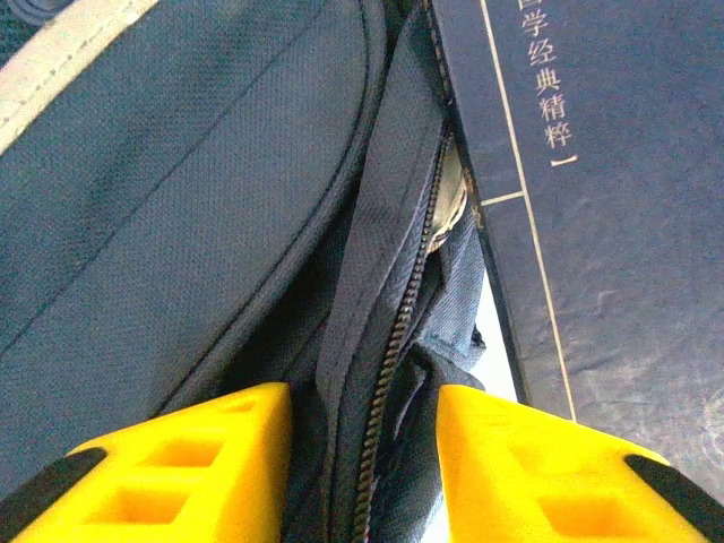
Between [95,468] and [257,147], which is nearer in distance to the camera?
[95,468]

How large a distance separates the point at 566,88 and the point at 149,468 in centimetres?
9.2

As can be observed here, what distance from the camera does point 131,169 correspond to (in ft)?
0.283

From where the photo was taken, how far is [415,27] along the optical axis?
8.9 centimetres

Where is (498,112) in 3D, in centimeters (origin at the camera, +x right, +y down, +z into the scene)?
(2.5, -2.9, 8.1)

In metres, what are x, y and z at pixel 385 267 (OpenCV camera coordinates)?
(0.005, 0.000, 0.083)

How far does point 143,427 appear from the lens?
7.1 centimetres

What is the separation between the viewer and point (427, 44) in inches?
3.47

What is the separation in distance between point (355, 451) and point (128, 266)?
0.186 ft

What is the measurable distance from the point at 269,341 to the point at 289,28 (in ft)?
0.214

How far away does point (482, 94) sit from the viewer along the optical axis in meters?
0.081

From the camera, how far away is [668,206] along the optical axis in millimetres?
82

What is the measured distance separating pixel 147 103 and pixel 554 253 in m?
0.084

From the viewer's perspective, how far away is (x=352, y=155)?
0.091 meters

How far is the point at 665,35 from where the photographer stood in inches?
3.10

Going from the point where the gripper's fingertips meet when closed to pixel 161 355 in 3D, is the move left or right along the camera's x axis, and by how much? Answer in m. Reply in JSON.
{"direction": "left", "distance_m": 0.040}

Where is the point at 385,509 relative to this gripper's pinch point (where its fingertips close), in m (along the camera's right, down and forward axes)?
(0.004, 0.023, 0.002)

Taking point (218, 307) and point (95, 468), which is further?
point (218, 307)

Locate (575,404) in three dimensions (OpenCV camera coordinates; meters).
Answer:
(0.043, 0.027, 0.088)

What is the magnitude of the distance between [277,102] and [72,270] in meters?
0.053

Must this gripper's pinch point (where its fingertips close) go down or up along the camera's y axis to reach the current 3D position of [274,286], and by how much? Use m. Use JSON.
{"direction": "up", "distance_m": 0.026}

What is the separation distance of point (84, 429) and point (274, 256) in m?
0.052

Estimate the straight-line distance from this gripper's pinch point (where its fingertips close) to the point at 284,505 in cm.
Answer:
2.6

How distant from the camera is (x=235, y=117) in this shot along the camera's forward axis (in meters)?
0.088
